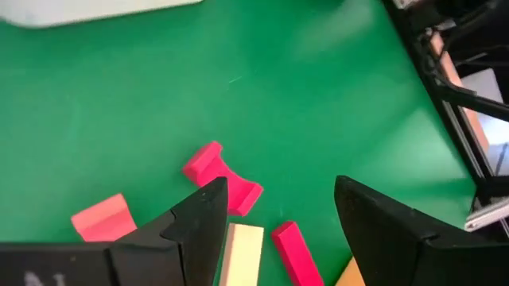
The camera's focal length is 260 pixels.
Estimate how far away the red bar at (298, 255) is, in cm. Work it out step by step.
Real size ~ 2.9 cm
Opposite edges: (283, 263), (309, 251)
Size in the image = sqrt((309 - 283)**2 + (263 - 251)**2) = 29 px
Depth = focal length * real size / size in the image = 260 * 2.9 / 29 = 26.0 cm
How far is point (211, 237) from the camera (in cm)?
8.2
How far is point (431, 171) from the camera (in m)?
0.420
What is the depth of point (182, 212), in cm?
7.3
